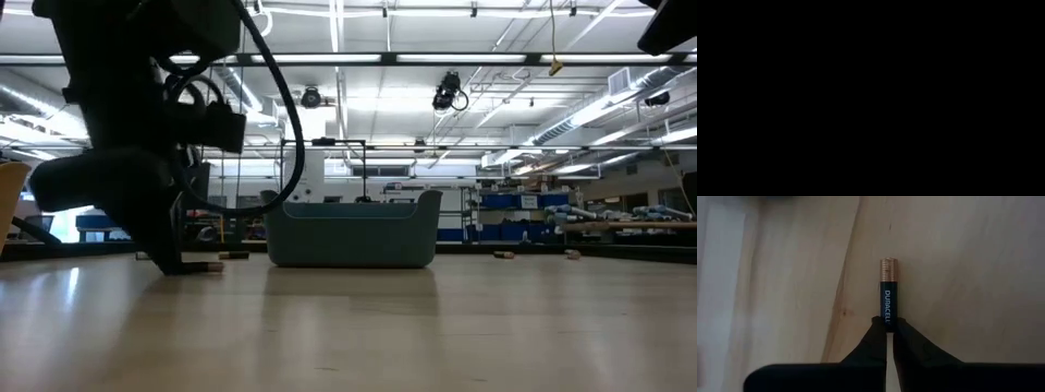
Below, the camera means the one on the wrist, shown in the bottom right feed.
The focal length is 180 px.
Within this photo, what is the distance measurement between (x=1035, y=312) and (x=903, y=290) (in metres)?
0.067

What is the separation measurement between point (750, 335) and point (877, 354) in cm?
13.2

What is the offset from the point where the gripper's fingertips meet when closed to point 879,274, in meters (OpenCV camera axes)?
(-0.006, -0.032, 0.000)

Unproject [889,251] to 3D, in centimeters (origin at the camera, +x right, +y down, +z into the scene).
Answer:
(1.1, -2.7, 10.7)

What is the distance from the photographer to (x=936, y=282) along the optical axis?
3.96 inches

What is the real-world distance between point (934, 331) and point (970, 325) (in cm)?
1.9

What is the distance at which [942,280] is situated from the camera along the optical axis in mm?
100

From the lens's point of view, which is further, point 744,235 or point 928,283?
point 744,235

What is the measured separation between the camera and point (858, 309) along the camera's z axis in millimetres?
115

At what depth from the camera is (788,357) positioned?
13.5cm

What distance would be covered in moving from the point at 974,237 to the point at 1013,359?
0.069 meters

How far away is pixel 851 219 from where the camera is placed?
112 millimetres

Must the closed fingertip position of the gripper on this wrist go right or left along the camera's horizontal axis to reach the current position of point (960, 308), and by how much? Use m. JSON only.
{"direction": "right", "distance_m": 0.039}

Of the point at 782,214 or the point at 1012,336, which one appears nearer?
the point at 1012,336

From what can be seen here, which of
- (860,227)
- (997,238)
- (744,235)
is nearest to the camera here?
(997,238)

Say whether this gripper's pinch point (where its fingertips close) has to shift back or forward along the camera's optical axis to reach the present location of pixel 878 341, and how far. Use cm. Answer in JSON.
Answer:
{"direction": "back", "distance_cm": 3.8}

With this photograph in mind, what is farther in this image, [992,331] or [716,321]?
[716,321]

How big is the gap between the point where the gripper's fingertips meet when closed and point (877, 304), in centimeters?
1.5

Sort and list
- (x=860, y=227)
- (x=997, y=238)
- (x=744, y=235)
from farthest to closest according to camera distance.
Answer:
(x=744, y=235), (x=860, y=227), (x=997, y=238)

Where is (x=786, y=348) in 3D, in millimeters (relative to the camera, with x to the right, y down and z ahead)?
(-66, 41, 135)

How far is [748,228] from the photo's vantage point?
0.448ft

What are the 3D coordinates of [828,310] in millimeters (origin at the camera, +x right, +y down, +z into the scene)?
(-30, 10, 122)

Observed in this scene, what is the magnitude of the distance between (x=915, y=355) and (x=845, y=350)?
6.9 cm

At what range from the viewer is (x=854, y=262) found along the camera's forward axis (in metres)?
0.114

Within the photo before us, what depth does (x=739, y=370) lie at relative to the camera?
152 mm

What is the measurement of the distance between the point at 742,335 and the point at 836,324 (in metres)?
0.090

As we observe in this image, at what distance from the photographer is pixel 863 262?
11.2 centimetres
